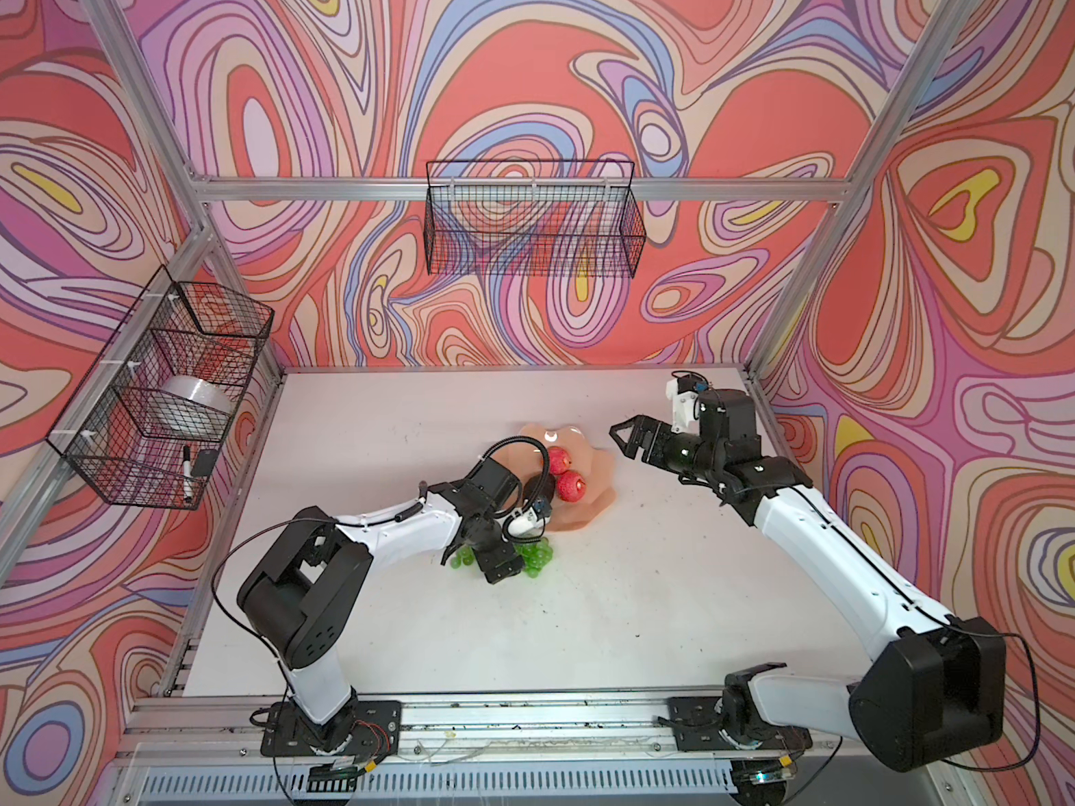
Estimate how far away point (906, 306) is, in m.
0.820
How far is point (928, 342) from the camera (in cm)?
77.5
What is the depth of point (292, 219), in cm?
98.0
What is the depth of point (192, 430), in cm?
75.6
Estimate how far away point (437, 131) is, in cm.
87.2
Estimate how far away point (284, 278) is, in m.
1.078
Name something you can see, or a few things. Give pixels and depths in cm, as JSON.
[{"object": "silver tape roll", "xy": [213, 400], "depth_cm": 74.5}]
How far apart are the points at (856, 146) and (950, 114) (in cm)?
14.2
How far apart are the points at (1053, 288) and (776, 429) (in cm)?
60.8
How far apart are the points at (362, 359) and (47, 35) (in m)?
0.743
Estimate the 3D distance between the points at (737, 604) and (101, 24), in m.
1.343
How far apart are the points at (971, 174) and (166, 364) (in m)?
1.240
